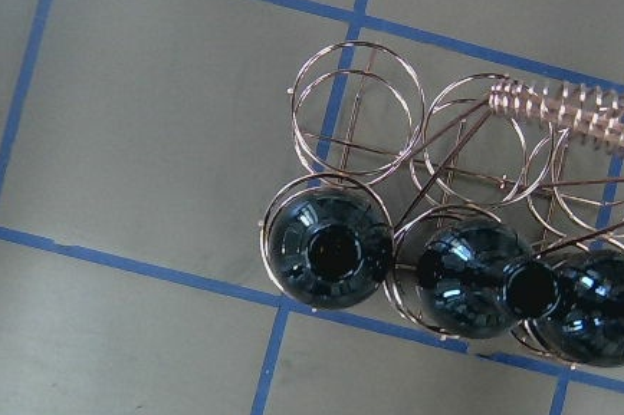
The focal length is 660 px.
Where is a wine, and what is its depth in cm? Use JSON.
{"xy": [331, 240], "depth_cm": 28.2}
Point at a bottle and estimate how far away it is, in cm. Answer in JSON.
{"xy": [618, 312], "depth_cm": 34.4}
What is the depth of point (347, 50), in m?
0.54
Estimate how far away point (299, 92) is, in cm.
53.5
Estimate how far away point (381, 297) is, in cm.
54.0
